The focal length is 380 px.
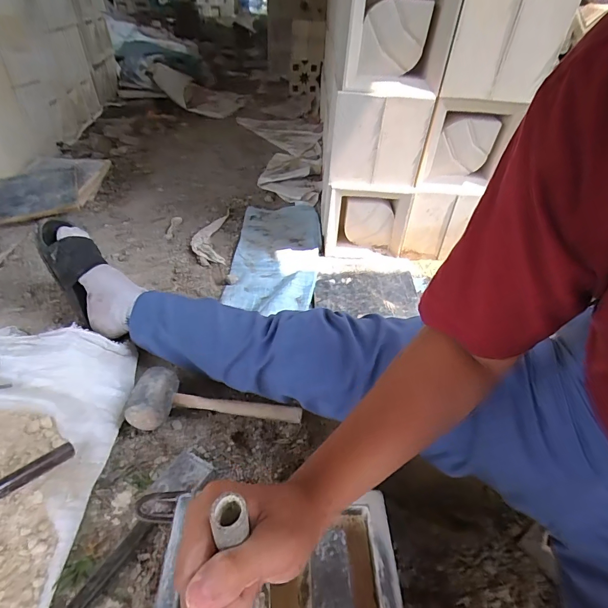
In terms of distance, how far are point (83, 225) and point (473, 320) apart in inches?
44.28

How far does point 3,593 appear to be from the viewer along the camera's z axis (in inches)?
17.69

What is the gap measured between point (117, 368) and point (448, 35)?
3.031 ft

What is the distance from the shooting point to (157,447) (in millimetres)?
625

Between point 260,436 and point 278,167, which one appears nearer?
point 260,436

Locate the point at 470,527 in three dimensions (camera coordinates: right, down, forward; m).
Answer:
(0.239, 0.321, 0.544)

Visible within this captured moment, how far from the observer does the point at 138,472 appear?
0.590 meters

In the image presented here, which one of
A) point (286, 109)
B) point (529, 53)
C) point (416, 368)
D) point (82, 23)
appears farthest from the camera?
point (286, 109)

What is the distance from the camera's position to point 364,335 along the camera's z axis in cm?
53.9

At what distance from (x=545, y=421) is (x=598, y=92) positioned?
328 millimetres

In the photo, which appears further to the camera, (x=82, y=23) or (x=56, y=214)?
(x=82, y=23)

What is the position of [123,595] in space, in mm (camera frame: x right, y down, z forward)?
(-224, 362, 470)

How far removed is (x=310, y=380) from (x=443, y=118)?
0.686 m

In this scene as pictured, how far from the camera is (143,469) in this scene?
59.6cm

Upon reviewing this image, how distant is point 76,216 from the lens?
3.666 ft

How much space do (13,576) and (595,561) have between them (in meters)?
0.642

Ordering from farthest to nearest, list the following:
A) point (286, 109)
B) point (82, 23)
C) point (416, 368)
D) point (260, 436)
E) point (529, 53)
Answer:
point (286, 109), point (82, 23), point (529, 53), point (260, 436), point (416, 368)

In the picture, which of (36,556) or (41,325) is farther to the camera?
(41,325)

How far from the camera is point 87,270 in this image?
757 mm

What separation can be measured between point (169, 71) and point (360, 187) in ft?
5.683

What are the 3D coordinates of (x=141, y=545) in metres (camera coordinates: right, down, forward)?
(-0.219, 0.326, 0.510)

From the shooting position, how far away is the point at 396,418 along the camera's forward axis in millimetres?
343

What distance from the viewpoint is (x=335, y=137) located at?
87.2cm
